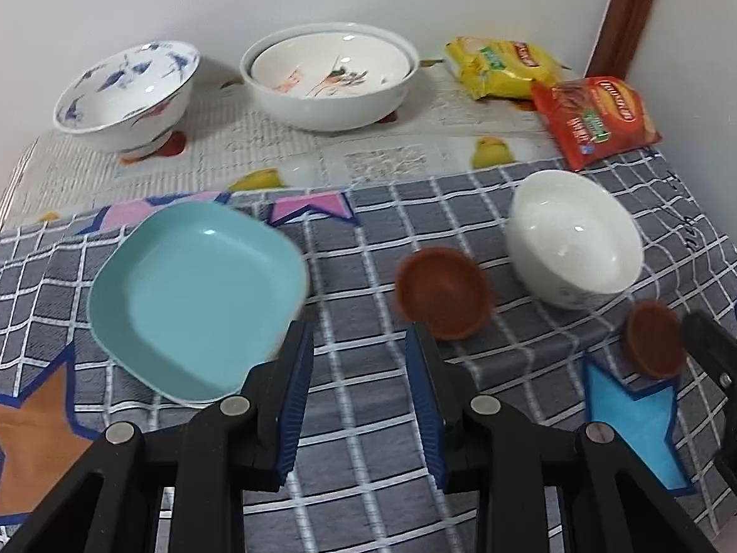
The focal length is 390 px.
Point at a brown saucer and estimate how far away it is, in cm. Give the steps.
Position in the image: (444, 292)
Edges: (400, 264), (489, 321)
Span in pixels = sqrt((489 - 400)^2 + (321 - 264)^2) = 106 px
Physical span: about 7.5 cm
Depth = focal length * physical span / span in pixels = 390 * 7.5 / 106 = 27.6 cm
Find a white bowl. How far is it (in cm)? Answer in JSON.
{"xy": [575, 239], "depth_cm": 30.4}
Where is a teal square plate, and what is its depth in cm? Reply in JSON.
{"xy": [199, 299], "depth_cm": 26.4}
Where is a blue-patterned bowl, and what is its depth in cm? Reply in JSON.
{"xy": [130, 104], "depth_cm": 41.1}
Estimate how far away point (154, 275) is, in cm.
26.7
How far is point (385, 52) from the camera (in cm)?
43.7
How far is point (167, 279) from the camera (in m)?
0.27
